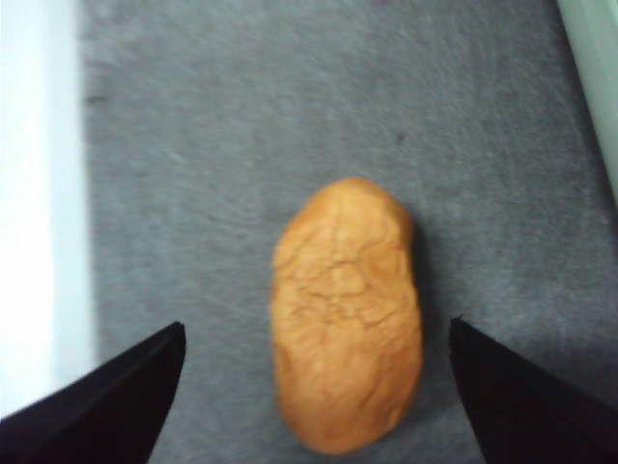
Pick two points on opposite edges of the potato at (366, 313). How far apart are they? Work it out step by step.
Actual span ≈ 5.0 cm
Endpoints: (269, 321), (420, 310)
Apparent span = √((420 - 269)² + (321 - 310)²) = 151 px
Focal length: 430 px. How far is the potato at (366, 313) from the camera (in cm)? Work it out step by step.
Depth = focal length · actual span / apparent span = 430 · 5.0 / 151 = 14.2 cm
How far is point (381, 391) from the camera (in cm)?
13.3
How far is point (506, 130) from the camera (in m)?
0.19
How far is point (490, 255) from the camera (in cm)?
18.0
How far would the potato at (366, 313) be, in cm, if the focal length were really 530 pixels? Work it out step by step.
Depth = focal length · actual span / apparent span = 530 · 5.0 / 151 = 17.5 cm
